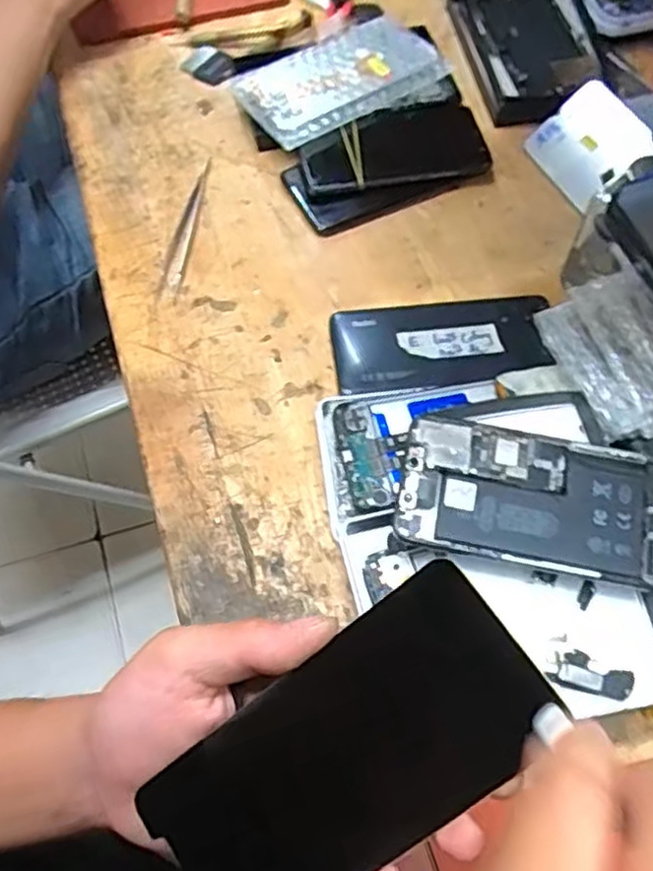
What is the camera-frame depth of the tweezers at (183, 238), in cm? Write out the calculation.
Opposite edges: (205, 164), (169, 299)
Physical size across the line of sight ≈ 10.9 cm
Apparent size = sqrt((205 - 169)^2 + (299 - 164)^2) = 140 px
Focal length ≈ 710 px
Depth = focal length * physical size / apparent size = 710 * 10.9 / 140 = 55.3 cm
